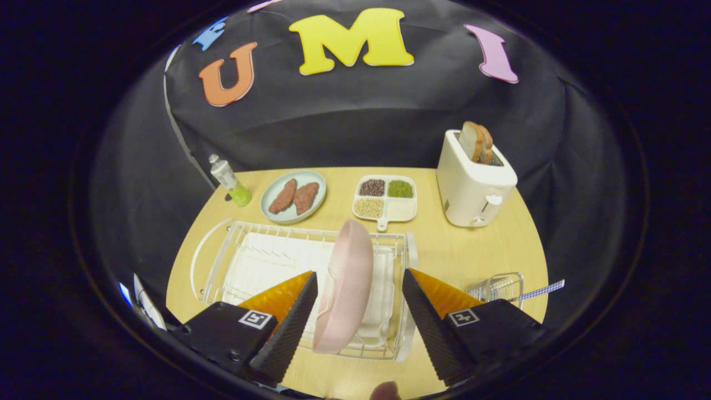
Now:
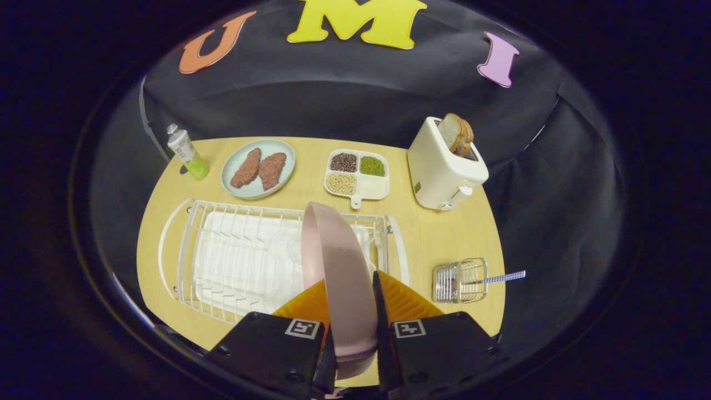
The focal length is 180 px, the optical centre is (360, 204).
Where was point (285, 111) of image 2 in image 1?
[316, 143]
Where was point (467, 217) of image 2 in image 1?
[506, 232]
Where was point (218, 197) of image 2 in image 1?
[256, 220]
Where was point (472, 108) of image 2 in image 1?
[494, 114]
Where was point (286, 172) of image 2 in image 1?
[318, 199]
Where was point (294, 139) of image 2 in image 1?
[326, 170]
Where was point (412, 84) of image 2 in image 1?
[426, 101]
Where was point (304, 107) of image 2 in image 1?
[332, 138]
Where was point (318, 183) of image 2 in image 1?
[347, 209]
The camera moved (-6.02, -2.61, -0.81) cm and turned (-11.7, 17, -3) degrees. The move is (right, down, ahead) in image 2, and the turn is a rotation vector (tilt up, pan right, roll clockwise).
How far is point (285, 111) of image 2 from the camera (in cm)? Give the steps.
In image 1: (316, 143)
Lens distortion: too large to triangulate
Estimated depth: about 48.9 cm
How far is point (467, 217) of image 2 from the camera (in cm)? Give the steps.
In image 1: (506, 232)
Lens distortion: too large to triangulate
Estimated depth: about 47.4 cm
